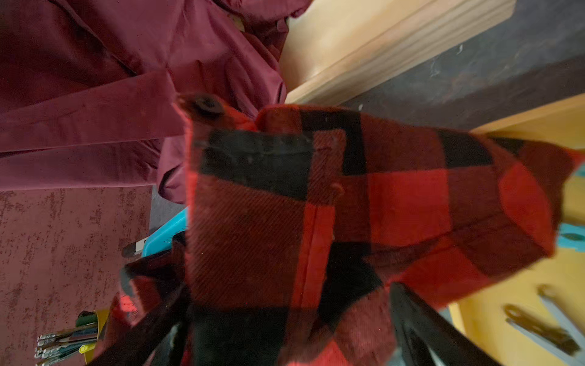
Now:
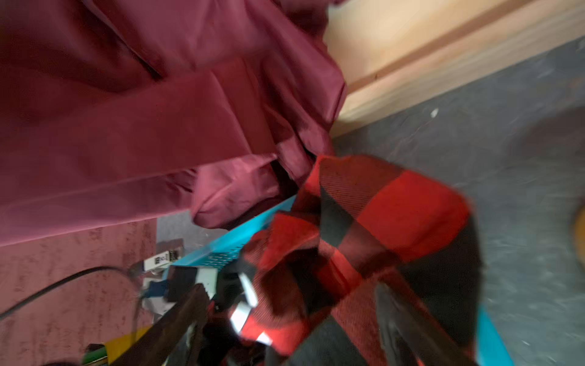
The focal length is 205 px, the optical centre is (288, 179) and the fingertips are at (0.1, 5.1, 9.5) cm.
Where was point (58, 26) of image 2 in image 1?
[54, 36]
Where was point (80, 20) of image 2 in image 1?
[69, 31]
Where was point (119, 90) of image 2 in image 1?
[97, 85]
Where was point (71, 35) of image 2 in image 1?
[63, 42]
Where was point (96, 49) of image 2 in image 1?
[82, 54]
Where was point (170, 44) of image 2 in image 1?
[147, 51]
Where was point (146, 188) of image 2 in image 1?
[117, 161]
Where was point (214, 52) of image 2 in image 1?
[184, 57]
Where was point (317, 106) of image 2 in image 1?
[263, 100]
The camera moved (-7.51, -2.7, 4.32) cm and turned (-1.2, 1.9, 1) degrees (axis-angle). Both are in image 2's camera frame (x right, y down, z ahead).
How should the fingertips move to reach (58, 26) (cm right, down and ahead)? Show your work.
Same point in image 1: (54, 36)
Lens distortion: small
Corrected for the turn = (54, 36) rotated by (1.2, -1.9, -1) degrees = (31, 28)
Shift in x = 31 - 58 = -27 px
Pixels from centre = 31 - 288 = -257 px
Depth = (focal length · move right - pixels from centre · move ahead) / shift = (205 · (-7.51) - (-257) · 4.32) / (-27) = (-1539.55 - (-1110.24)) / (-27) = -429.31 / (-27) = 15.9 cm
Right of the camera ≈ -17.9 cm
Down from the camera ≈ -11.0 cm
From the fingertips = (right, down, depth) - fingertips = (-17.9, -11.0, 15.9) - (0.1, 5.1, 9.5) = (-18.0, -16.1, 6.4) cm
Would closing now pinch that exact spot? no
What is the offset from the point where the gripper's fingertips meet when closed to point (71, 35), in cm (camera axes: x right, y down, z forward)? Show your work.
Same point in image 1: (63, 42)
Lens distortion: small
Corrected for the turn = (63, 42) rotated by (1.2, -1.9, -1) degrees = (41, 34)
Shift in x = 41 - 71 = -30 px
Pixels from centre = 41 - 288 = -247 px
Depth = (focal length · move right - pixels from centre · move ahead) / shift = (205 · (-7.51) - (-247) · 4.32) / (-30) = (-1539.55 - (-1067.04)) / (-30) = -472.51 / (-30) = 15.8 cm
Right of the camera ≈ -16.8 cm
Down from the camera ≈ -10.3 cm
From the fingertips = (right, down, depth) - fingertips = (-16.8, -10.3, 15.8) - (0.1, 5.1, 9.5) = (-16.9, -15.4, 6.3) cm
Would closing now pinch that exact spot? no
